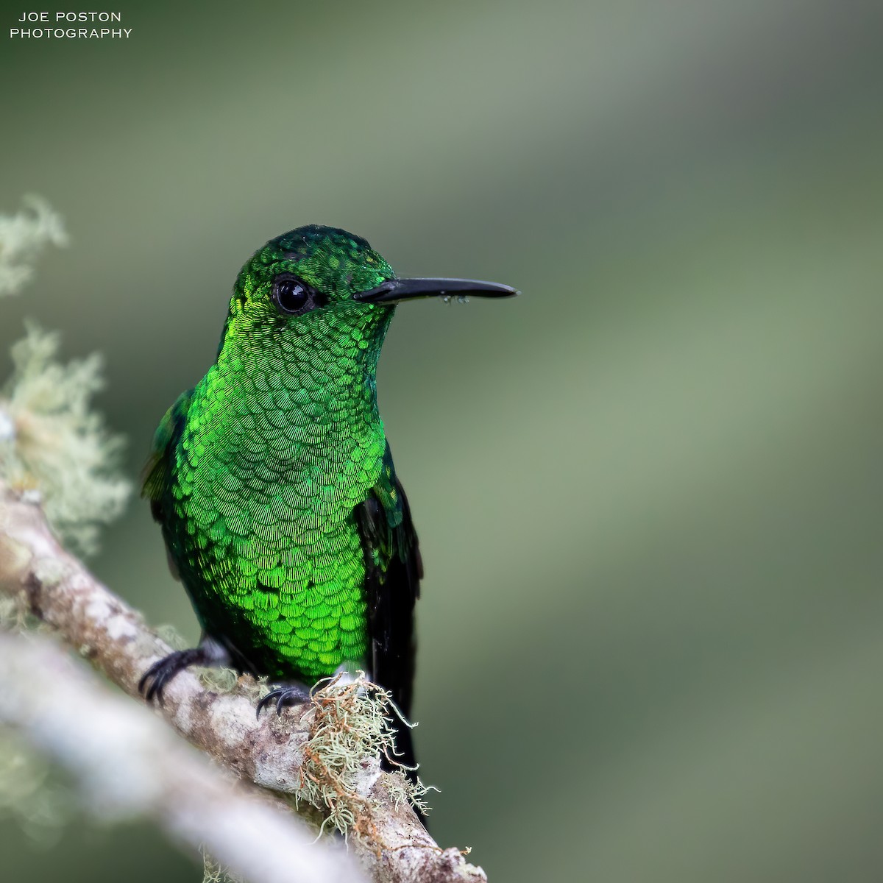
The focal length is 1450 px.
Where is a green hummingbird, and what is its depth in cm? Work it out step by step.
Location: (294, 477)
Endpoints: (281, 711), (312, 225)
Size in pixels = √((312 - 281)² + (711 - 225)²) = 487 px
Actual size ≈ 6.6 cm
Distance from the camera = focal length · actual size / size in pixels = 1450 · 6.6 / 487 = 19.7 cm
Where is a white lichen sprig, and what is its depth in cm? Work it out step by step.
Location: (349, 753)
Endpoints: (348, 833), (358, 672)
Size in pixels = √((358 - 348)² + (833 - 672)²) = 161 px
Actual size ≈ 2.0 cm
Distance from the camera = focal length · actual size / size in pixels = 1450 · 2.0 / 161 = 18.0 cm
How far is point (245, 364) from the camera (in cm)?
19.8
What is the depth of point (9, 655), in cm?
17.6
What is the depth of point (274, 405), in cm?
19.5
